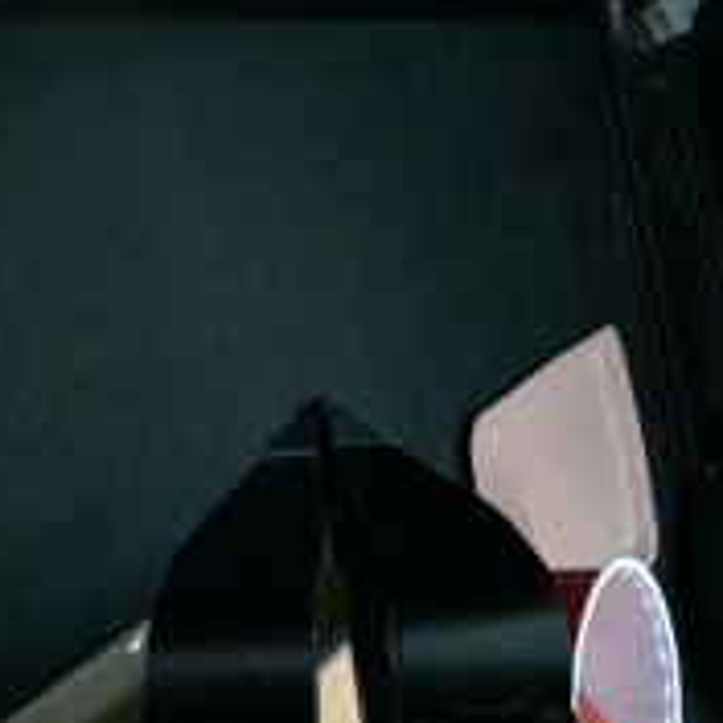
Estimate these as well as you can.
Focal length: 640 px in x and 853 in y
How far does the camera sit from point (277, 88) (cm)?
31.0 cm
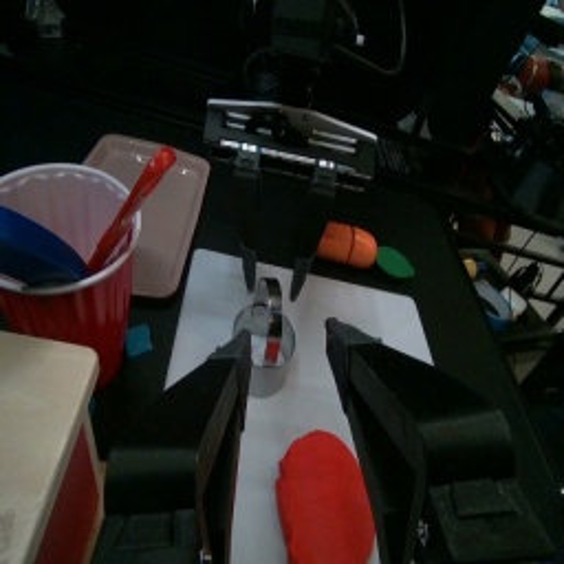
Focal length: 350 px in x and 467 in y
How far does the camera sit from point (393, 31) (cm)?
62.7 cm
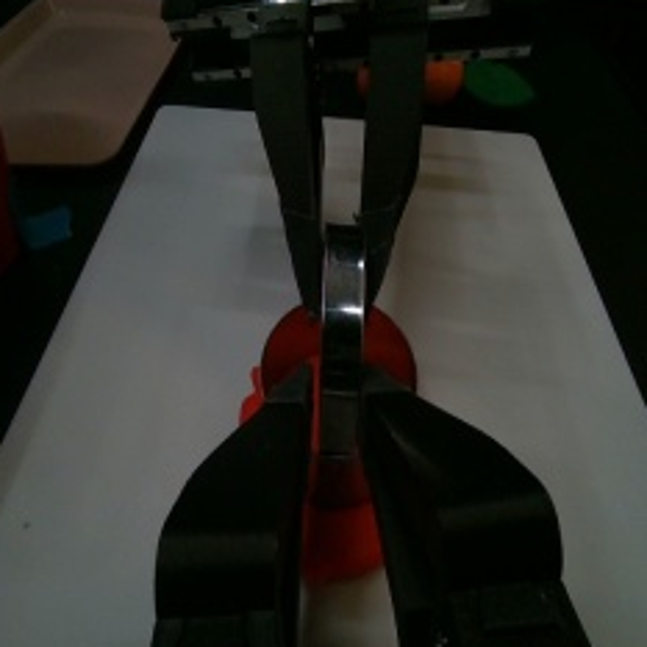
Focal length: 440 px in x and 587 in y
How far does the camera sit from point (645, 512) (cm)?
16.9 cm
